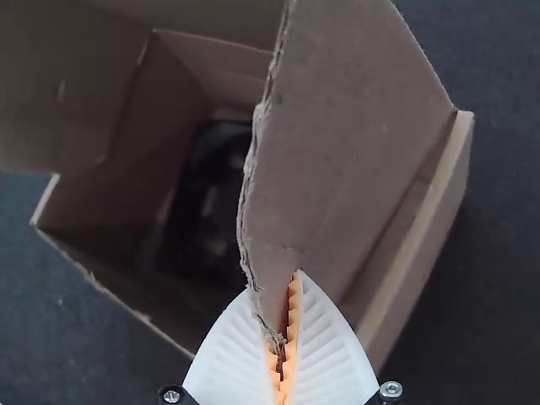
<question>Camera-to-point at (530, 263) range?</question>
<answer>21.0 cm</answer>
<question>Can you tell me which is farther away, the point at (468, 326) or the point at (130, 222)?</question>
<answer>the point at (130, 222)</answer>
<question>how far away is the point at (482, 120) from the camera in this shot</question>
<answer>24.6 cm</answer>
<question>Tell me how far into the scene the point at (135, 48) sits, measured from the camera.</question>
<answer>21.9 cm</answer>
